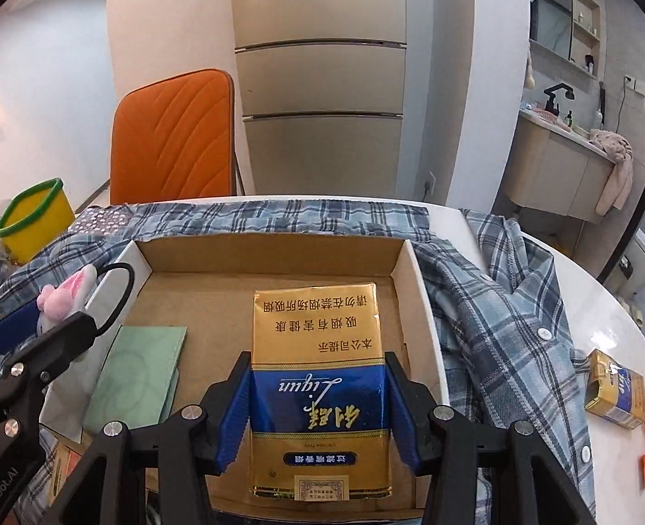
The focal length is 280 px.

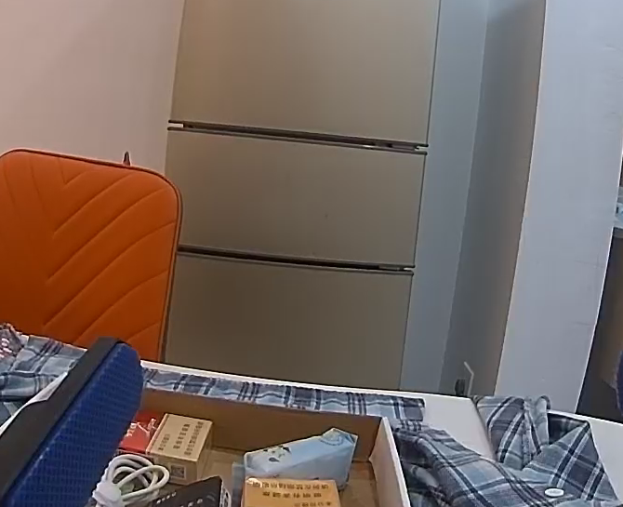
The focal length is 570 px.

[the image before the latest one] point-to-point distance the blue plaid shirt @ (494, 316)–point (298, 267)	0.156 m
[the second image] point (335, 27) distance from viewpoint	1.057 m
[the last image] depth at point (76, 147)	1.607 m
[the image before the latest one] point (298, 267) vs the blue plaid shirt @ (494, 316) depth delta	0.065 m
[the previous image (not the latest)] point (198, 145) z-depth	0.382 m
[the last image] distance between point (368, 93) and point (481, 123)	0.615 m
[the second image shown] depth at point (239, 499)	0.322 m
